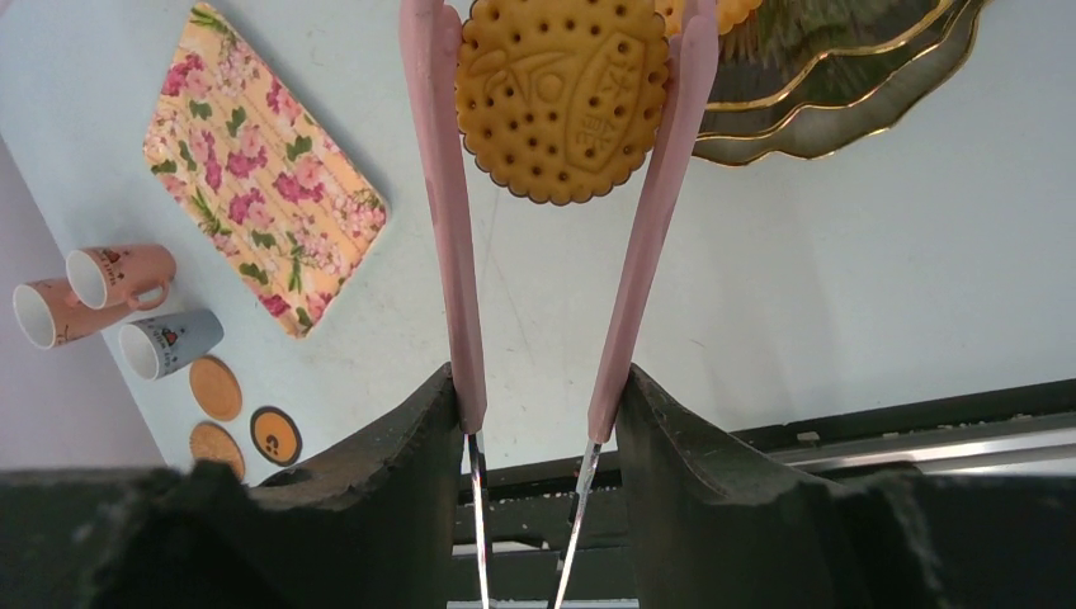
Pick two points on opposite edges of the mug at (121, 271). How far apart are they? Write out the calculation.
Real size ≈ 6.7 cm
Opposite edges: (121, 245), (121, 302)
Size in the image = 302 − 245 = 57 px
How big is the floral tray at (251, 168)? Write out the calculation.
Real size ≈ 29.3 cm
Opposite edges: (168, 73), (346, 278)
Size in the image = √((346 − 168)² + (278 − 73)²) = 271 px
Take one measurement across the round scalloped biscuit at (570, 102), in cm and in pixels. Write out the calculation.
Real size ≈ 4.1 cm
Opposite edges: (456, 102), (662, 102)
Size in the image = 662 − 456 = 206 px
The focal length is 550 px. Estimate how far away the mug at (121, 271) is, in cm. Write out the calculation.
Depth = focal length × real size ÷ size in the image = 550 × 6.7 ÷ 57 = 64.6 cm
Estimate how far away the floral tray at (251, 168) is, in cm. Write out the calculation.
Depth = focal length × real size ÷ size in the image = 550 × 29.3 ÷ 271 = 59.5 cm
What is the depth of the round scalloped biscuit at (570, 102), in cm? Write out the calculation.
Depth = focal length × real size ÷ size in the image = 550 × 4.1 ÷ 206 = 10.9 cm
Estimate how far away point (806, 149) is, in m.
0.333
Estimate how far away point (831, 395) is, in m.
0.403
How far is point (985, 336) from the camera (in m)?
0.353
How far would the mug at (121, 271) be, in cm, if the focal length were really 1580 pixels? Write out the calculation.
Depth = focal length × real size ÷ size in the image = 1580 × 6.7 ÷ 57 = 185.7 cm
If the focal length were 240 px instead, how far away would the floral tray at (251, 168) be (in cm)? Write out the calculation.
Depth = focal length × real size ÷ size in the image = 240 × 29.3 ÷ 271 = 25.9 cm
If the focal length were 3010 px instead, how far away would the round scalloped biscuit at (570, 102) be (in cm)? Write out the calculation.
Depth = focal length × real size ÷ size in the image = 3010 × 4.1 ÷ 206 = 59.9 cm
